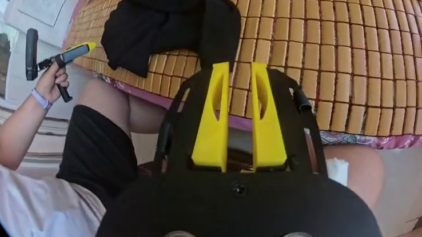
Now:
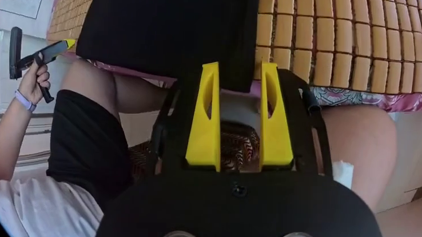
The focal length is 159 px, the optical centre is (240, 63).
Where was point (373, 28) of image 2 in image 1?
[369, 79]
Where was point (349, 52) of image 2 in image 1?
[346, 102]
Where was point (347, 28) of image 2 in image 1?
[346, 80]
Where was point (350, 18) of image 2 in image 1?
[349, 72]
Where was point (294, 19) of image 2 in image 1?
[301, 72]
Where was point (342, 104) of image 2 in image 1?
[339, 143]
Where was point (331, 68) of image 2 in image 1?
[330, 115]
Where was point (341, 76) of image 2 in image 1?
[338, 121]
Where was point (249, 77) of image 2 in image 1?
hidden
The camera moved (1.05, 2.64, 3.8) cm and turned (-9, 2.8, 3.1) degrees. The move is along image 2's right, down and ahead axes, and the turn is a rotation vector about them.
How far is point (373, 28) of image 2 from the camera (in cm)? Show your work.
In image 1: (369, 79)
Lens distortion: too large to triangulate
Depth: about 15.0 cm
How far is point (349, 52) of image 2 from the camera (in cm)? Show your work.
In image 1: (346, 102)
Lens distortion: too large to triangulate
Depth: about 15.6 cm
